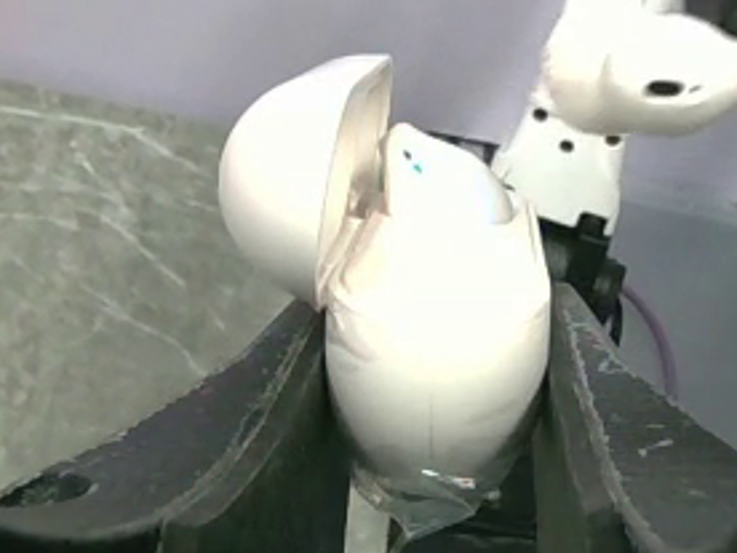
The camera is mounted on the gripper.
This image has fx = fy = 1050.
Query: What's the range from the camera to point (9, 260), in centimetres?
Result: 64.1
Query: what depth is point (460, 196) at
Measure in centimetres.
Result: 11.7
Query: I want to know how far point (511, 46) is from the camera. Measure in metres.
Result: 0.782
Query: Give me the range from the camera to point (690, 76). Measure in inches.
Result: 4.0
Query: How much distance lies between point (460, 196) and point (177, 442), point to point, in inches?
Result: 1.7
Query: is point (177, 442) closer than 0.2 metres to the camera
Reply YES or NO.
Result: YES.
